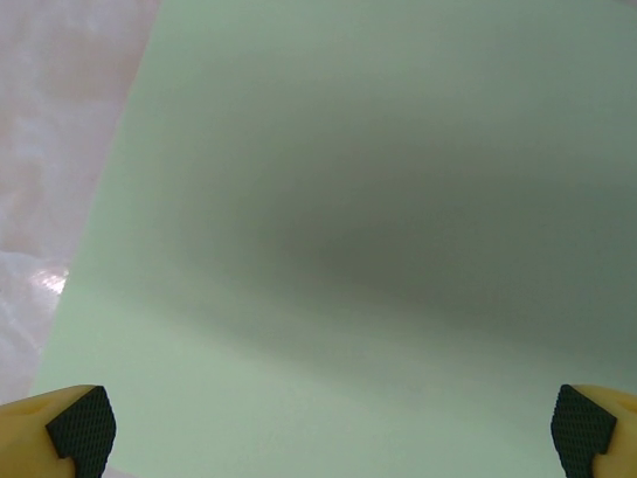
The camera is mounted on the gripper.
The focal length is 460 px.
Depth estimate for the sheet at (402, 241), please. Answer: roughly 0.142 meters
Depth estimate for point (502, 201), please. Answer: roughly 0.138 meters
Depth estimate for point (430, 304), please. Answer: roughly 0.143 meters
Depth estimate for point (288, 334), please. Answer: roughly 0.148 meters
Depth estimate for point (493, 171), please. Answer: roughly 0.137 meters
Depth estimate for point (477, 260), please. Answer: roughly 0.141 meters
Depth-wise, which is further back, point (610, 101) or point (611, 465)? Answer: point (610, 101)
